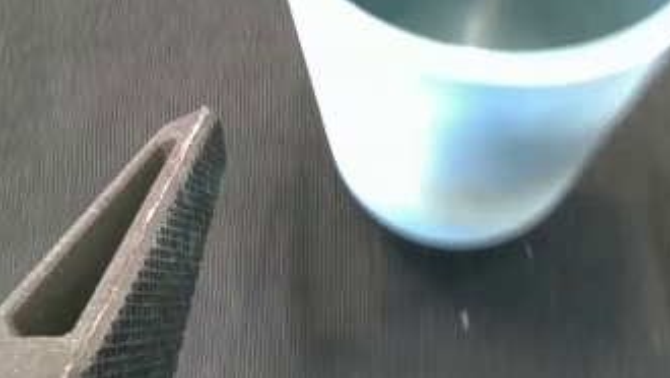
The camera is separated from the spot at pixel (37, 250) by 0.188 m.
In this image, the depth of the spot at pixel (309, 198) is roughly 0.186 m.
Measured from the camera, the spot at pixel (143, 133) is 0.199 m away.
